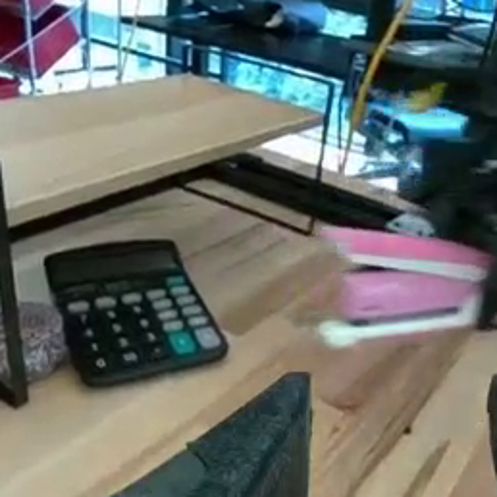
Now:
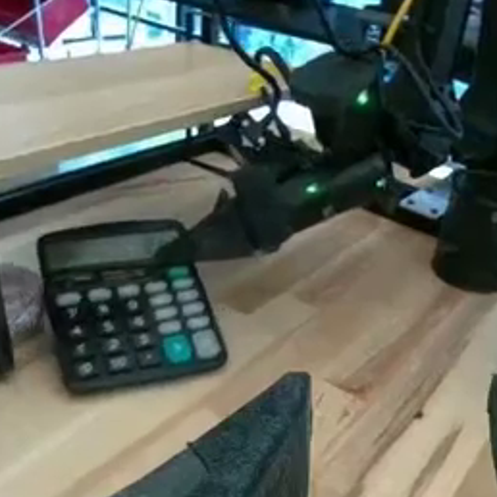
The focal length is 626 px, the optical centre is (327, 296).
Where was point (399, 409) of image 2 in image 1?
[388, 425]
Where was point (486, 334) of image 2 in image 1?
[473, 352]
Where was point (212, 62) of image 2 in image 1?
[203, 92]
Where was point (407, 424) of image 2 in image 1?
[395, 440]
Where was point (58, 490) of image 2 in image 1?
out of view
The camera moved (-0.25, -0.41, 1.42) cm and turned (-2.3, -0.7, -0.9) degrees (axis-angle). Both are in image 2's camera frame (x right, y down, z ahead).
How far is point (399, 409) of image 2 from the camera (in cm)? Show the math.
In image 1: (388, 425)
Lens distortion: small
With the camera's turn undone = (388, 425) rotated by (2.3, 0.7, 0.9) degrees = (393, 400)
Disparity in y = 400 - 409 = -9 px, too small to triangulate
Depth ≈ 48.2 cm
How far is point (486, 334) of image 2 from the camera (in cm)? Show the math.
In image 1: (473, 352)
Lens distortion: small
With the camera's turn undone = (473, 352) rotated by (2.3, 0.7, 0.9) degrees = (480, 329)
Disparity in x = 480 - 486 = -6 px, too small to triangulate
Depth ≈ 59.3 cm
